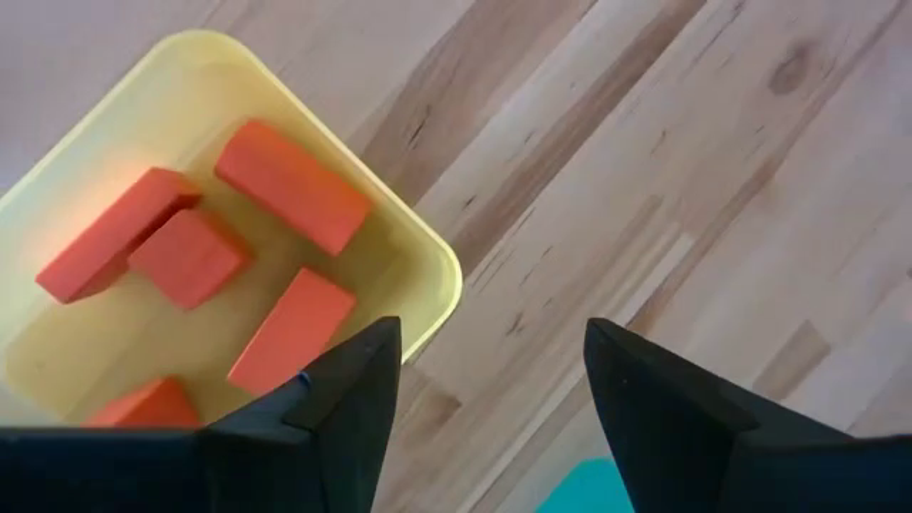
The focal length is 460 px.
### Is the yellow tray at [83, 349] positioned left of the gripper?
Yes

### Would shifting the orange brick at [191, 255] to the right be the way to align it with the stationary gripper?
Yes

### For the yellow tray at [83, 349] to reach the orange brick at [191, 255], which vertical direction in the image does it need to move?
up

